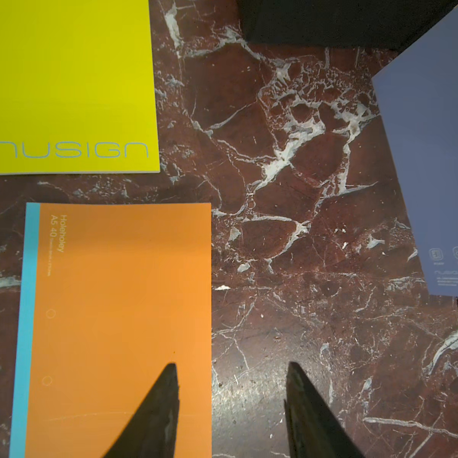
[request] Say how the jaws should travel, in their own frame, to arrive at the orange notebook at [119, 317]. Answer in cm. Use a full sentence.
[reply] Measured from the fingertips in the gripper's own frame, the orange notebook at [119, 317] lies 9.0 cm to the left, 6.6 cm down and 9.3 cm forward.
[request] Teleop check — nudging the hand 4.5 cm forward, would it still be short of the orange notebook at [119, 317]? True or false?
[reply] True.
